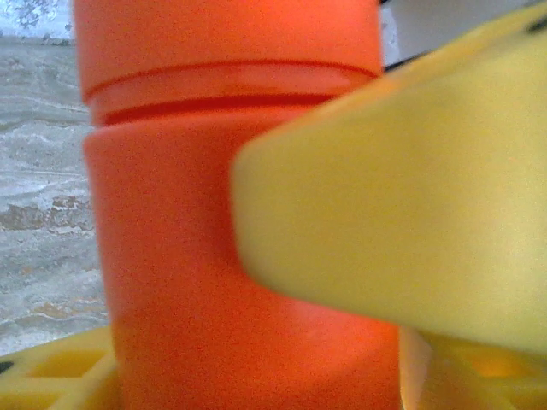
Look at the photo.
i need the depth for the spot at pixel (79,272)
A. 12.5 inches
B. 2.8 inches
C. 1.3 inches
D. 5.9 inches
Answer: A
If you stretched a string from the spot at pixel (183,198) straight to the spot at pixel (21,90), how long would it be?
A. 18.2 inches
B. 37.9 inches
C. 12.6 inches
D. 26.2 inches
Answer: A
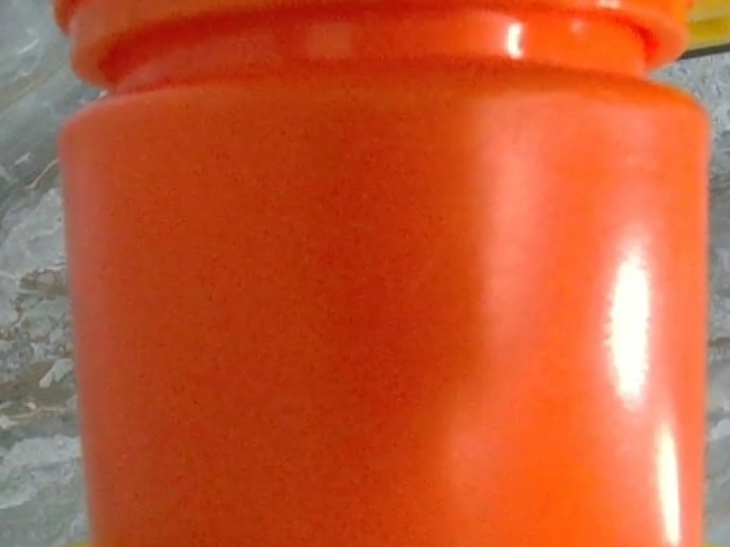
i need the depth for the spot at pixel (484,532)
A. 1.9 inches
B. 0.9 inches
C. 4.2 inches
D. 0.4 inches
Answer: A
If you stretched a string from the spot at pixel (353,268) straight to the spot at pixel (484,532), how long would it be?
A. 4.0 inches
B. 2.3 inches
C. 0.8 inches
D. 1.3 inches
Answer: C
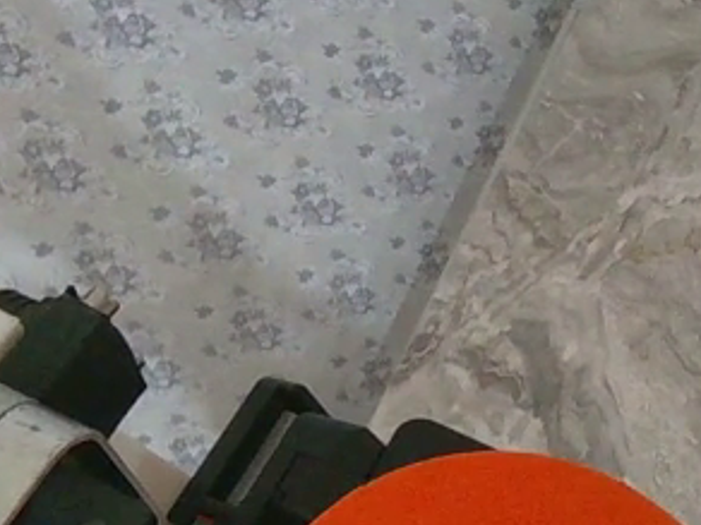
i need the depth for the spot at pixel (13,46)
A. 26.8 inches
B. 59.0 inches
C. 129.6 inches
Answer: A
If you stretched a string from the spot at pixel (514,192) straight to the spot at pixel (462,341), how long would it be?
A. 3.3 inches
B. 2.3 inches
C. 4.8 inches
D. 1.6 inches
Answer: C
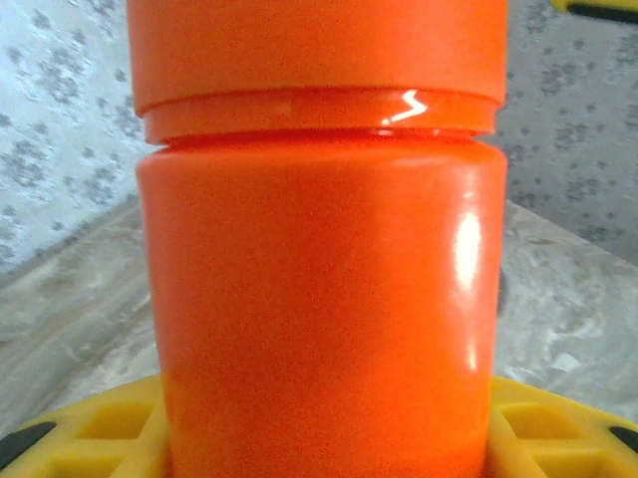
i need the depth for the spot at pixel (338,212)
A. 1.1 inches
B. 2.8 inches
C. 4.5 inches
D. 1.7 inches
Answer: D
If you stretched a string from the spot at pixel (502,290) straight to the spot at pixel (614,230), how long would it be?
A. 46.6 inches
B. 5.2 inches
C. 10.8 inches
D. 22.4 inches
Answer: C
